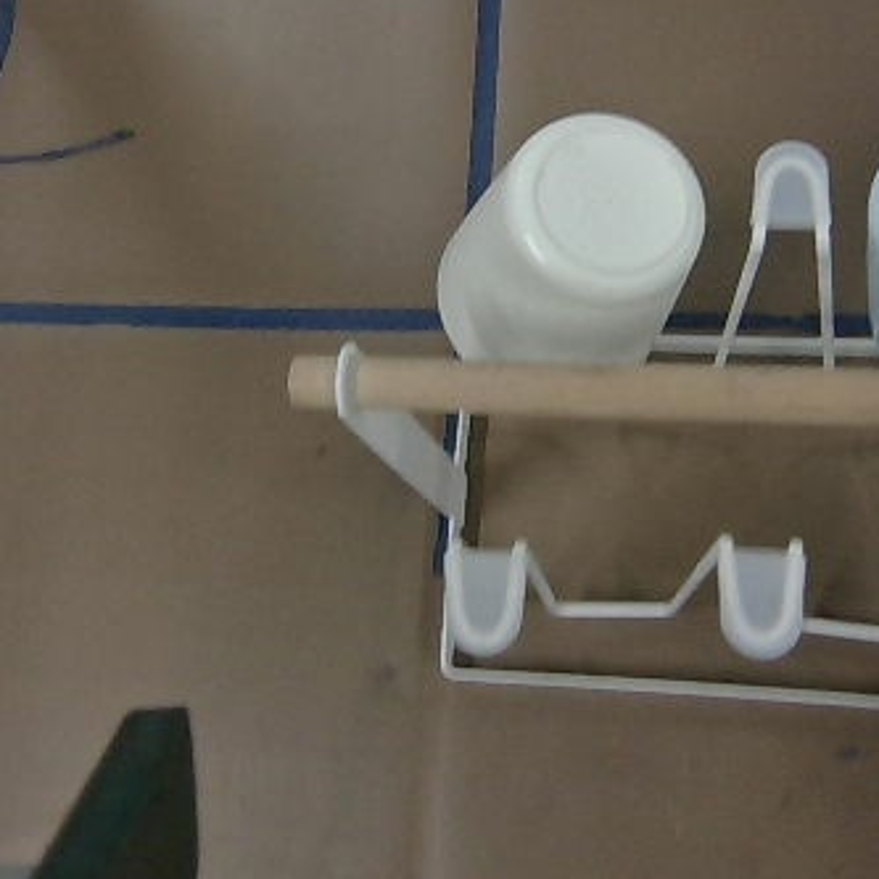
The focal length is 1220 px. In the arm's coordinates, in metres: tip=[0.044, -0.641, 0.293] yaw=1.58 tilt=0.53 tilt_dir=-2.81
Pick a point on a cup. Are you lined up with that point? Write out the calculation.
Cup: at (566, 262)
Going straight down, the gripper lands at: (668, 784)
Offset right in the image: about -0.009 m
Offset up in the image: about 0.125 m
Image right, in the arm's axes = (cos(yaw), sin(yaw)) = (cos(1.58), sin(1.58)) = (-0.009, 1.000)
Image up, in the arm's axes = (-sin(yaw), cos(yaw)) = (-1.000, -0.009)
Move = offset right * image right + offset up * image up = -0.009 * (-0.009, 1.000) + 0.125 * (-1.000, -0.009) = (-0.125, -0.010) m
New position = tip + move = (0.044, -0.641) + (-0.125, -0.010) = (-0.081, -0.651) m
Distance to move = sqrt((-0.125)^2 + (-0.010)^2) = 0.125 m
Lined up (within 0.02 m)? 0.125 >= 0.02, so no
